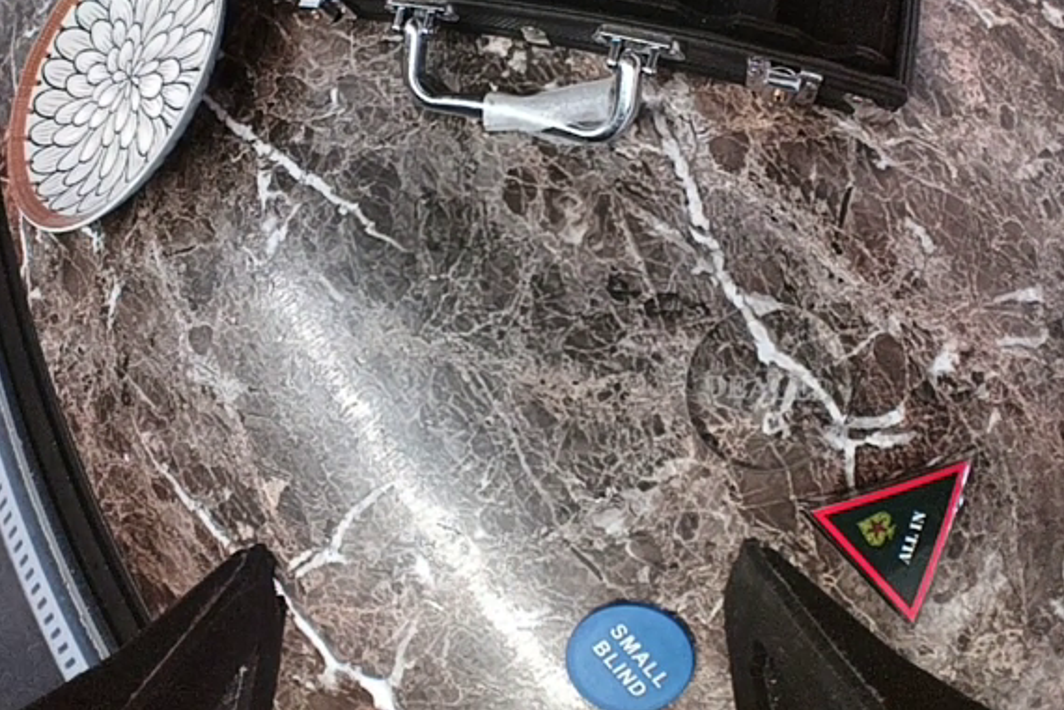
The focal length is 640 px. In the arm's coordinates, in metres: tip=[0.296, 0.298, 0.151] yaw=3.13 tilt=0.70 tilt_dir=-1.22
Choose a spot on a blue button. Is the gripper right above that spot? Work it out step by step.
Blue button: pixel (633, 660)
Spot straight below the gripper: (613, 479)
Offset right in the picture ≈ 0.009 m
Offset up in the picture ≈ -0.071 m
Picture right, in the arm's axes = (cos(yaw), sin(yaw)) = (cos(3.13), sin(3.13)) = (-1.000, 0.012)
Picture up, in the arm's axes = (-sin(yaw), cos(yaw)) = (-0.012, -1.000)
Move = offset right × picture right + offset up × picture up = 0.009 × (-1.000, 0.012) + (-0.071) × (-0.012, -1.000) = (-0.008, 0.071) m
New position = tip + move = (0.296, 0.298) + (-0.008, 0.071) = (0.288, 0.369) m
Distance to move = √((-0.008)² + 0.071²) = 0.071 m
Lined up (within 0.02 m)? 0.071 ≥ 0.02, so no
